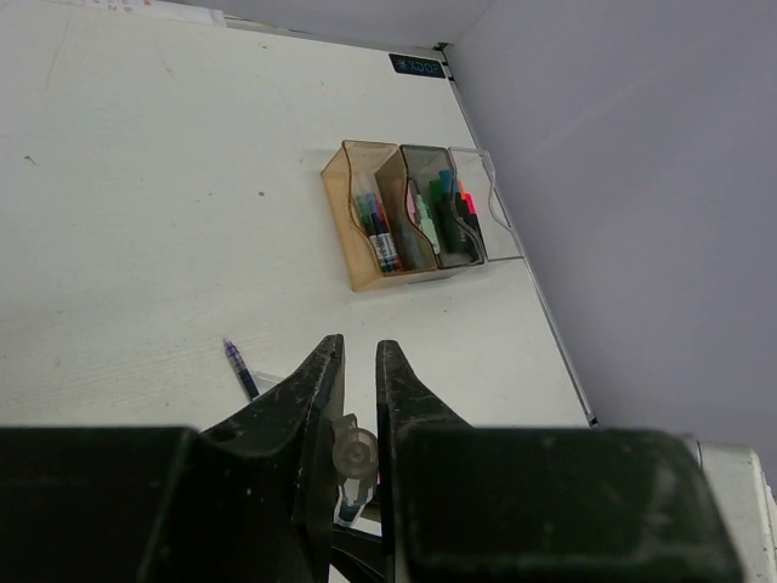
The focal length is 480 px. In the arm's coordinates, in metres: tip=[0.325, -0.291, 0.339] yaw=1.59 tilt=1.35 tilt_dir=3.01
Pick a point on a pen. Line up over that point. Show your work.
Pen: at (233, 355)
Where the gripper would land: (155, 446)
Offset right in the image ≈ 0.054 m
Offset up in the image ≈ 0.087 m
Image right, in the arm's axes = (cos(yaw), sin(yaw)) = (cos(1.59), sin(1.59)) = (-0.019, 1.000)
Image up, in the arm's axes = (-sin(yaw), cos(yaw)) = (-1.000, -0.019)
Move = offset right × image right + offset up × image up = 0.054 × (-0.019, 1.000) + 0.087 × (-1.000, -0.019) = (-0.088, 0.052) m
Goal = tip + move = (0.325, -0.291) + (-0.088, 0.052) = (0.237, -0.239) m
Distance to move = √((-0.088)² + 0.052²) = 0.102 m
Lined up already (within 0.02 m)? 0.102 ≥ 0.02, so no
